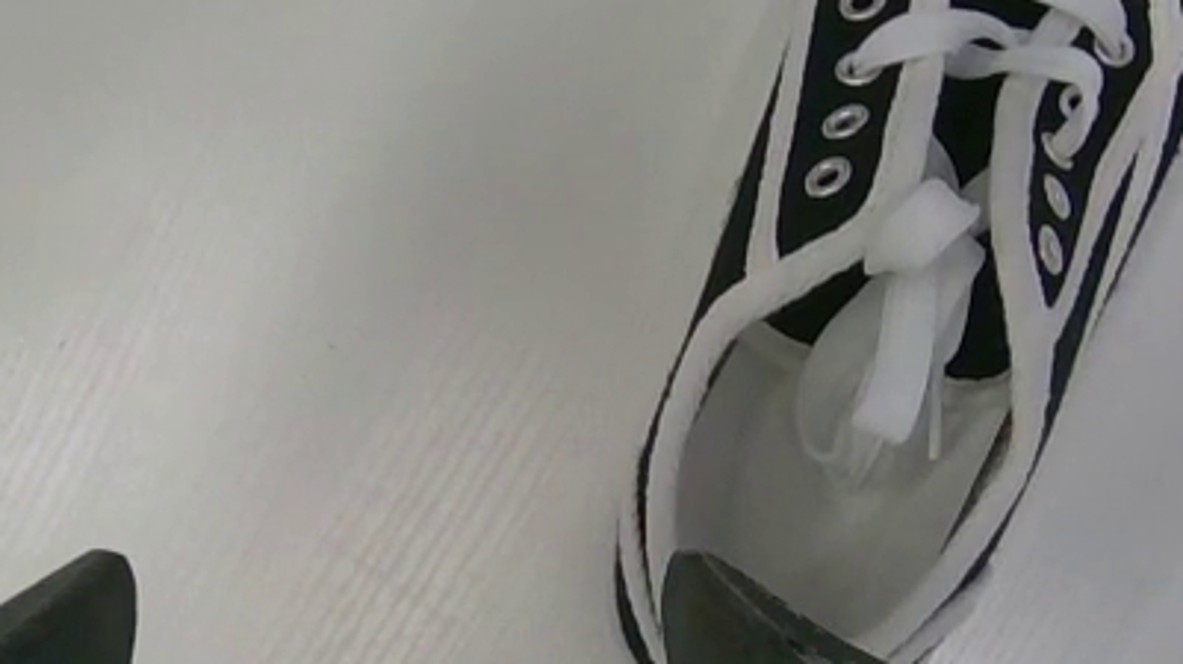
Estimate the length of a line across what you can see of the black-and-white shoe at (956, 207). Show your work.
Physical size ≈ 7.8 cm
Edge pixels: (753, 142), (1123, 262)
Size in pixels = √((1123 − 753)² + (262 − 142)²) = 389 px
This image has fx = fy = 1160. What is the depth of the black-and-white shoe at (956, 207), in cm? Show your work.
Depth = focal length × physical size ÷ size in pixels = 1160 × 7.8 ÷ 389 = 23.3 cm
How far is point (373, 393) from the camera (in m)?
0.314
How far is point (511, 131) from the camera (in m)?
0.308
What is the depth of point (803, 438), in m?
0.242
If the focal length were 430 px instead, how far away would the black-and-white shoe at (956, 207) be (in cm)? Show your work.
Depth = focal length × physical size ÷ size in pixels = 430 × 7.8 ÷ 389 = 8.6 cm
